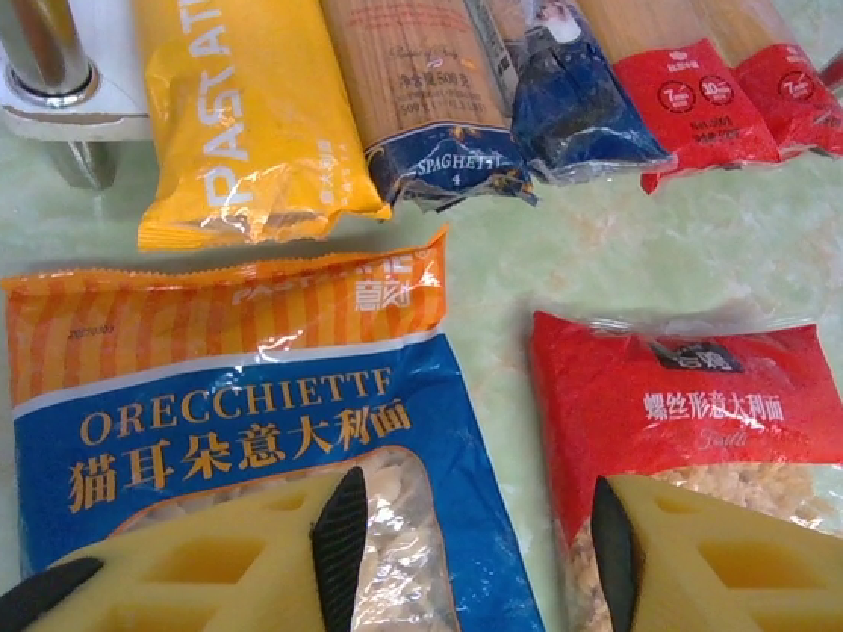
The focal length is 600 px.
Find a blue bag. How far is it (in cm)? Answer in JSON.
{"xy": [218, 419], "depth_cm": 21.8}
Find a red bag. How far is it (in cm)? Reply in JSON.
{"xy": [693, 402], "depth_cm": 28.7}
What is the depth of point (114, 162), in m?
0.29
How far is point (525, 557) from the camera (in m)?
0.28
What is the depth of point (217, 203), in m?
0.20
